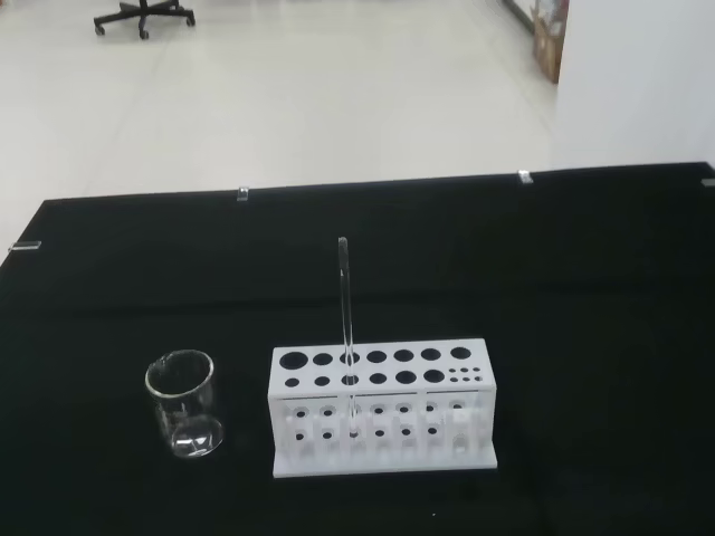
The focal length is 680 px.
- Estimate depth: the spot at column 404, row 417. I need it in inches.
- 27.5 in, roughly.
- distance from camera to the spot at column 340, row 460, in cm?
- Roughly 71.0 cm from the viewpoint.
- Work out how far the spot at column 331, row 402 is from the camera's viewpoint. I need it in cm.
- It's about 68.7 cm away.
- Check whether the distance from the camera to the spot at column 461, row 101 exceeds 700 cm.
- no
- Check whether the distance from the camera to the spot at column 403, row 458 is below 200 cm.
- yes
